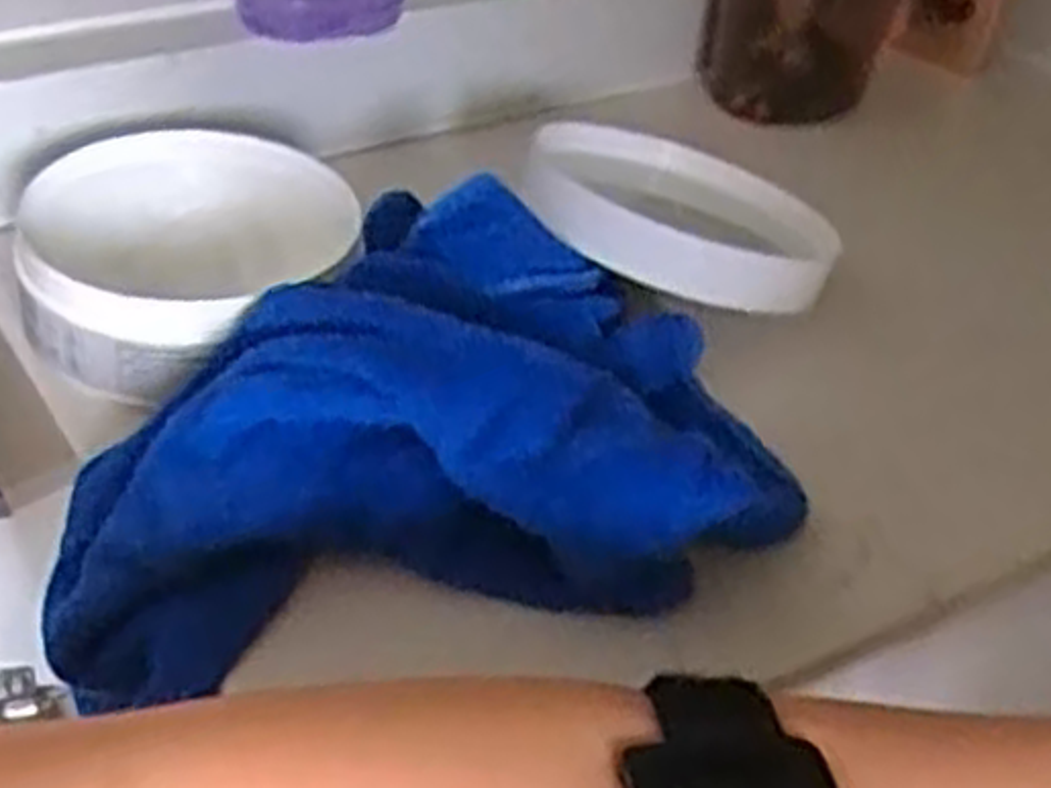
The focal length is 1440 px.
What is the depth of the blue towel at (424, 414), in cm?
37.9
